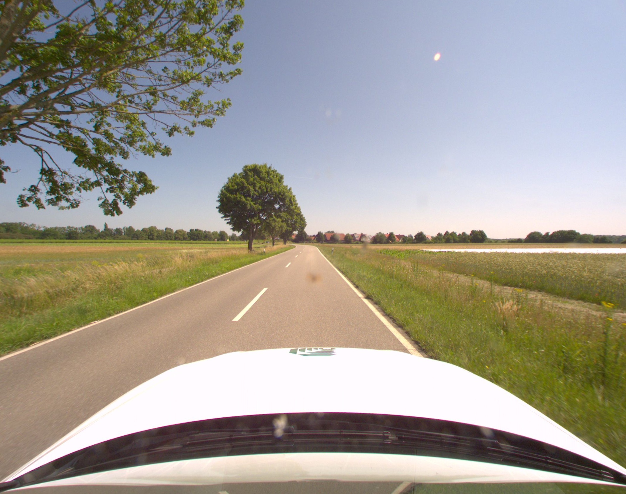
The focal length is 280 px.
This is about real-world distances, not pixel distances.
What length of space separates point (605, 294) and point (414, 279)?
510cm

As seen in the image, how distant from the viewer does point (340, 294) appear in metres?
8.21

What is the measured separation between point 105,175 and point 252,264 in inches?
454

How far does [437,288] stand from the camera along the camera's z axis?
8.27 meters

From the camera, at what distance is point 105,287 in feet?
28.8

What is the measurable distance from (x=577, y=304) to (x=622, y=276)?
2.37 m

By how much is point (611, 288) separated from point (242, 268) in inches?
624

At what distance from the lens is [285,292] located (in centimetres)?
874

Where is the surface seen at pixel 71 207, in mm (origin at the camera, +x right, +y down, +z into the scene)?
(-8717, -1404, 10038)

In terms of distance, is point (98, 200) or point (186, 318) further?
point (98, 200)

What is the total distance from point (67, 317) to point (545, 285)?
13.9 meters

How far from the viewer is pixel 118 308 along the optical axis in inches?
264

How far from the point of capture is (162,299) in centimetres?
803

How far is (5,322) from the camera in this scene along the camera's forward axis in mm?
5580

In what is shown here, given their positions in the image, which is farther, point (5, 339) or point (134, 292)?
point (134, 292)

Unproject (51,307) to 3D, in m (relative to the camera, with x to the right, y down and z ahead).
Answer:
(-6.39, 1.45, 6.83)

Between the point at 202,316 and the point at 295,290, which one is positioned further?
the point at 295,290

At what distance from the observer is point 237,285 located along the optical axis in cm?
1037

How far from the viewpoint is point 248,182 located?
3261cm

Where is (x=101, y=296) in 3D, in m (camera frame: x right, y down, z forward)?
(-5.29, 1.22, 7.02)

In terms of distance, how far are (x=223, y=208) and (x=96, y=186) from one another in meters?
28.9

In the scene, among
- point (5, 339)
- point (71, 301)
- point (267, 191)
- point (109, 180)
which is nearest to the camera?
point (5, 339)

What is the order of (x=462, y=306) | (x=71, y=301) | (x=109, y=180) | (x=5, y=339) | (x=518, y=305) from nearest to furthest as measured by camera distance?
(x=5, y=339) < (x=518, y=305) < (x=462, y=306) < (x=71, y=301) < (x=109, y=180)
